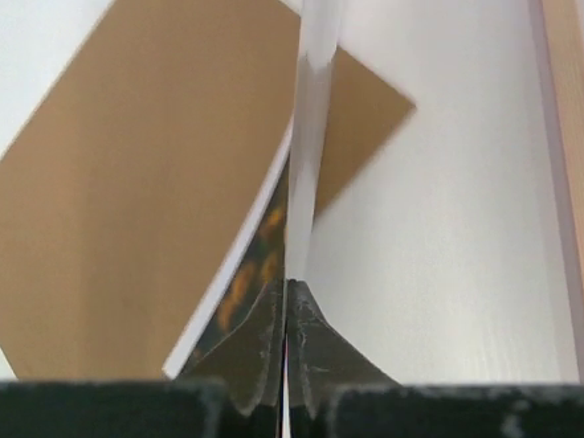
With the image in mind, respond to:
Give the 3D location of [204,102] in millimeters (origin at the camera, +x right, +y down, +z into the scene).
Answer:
(-71, -96, 424)

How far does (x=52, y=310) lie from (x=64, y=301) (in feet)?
0.05

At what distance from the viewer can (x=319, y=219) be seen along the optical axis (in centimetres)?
36.5

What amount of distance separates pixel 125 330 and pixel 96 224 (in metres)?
0.10

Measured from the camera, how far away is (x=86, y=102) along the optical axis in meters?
0.48

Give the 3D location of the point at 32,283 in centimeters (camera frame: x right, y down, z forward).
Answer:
(-23.8, 5.9, 47.1)

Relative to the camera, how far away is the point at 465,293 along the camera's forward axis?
0.32m

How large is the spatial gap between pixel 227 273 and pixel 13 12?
1.329 ft

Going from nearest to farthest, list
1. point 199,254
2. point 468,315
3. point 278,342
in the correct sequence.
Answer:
point 278,342, point 468,315, point 199,254

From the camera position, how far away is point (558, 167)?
308 mm

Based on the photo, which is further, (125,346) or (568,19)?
(125,346)

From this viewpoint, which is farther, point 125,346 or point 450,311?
point 125,346

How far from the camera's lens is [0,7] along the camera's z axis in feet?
1.88

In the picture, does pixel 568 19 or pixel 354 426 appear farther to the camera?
pixel 568 19

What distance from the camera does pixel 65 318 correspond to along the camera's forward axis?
44.7 cm

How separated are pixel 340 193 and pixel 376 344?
0.10 meters

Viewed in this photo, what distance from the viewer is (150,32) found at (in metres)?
0.46

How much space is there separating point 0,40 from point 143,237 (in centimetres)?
31.6

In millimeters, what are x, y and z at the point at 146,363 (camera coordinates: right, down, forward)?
(-115, 113, 405)

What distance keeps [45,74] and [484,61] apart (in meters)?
0.42

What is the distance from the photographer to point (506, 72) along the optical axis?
1.086ft

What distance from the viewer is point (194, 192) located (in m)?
0.41

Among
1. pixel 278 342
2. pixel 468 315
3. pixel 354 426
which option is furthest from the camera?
pixel 468 315
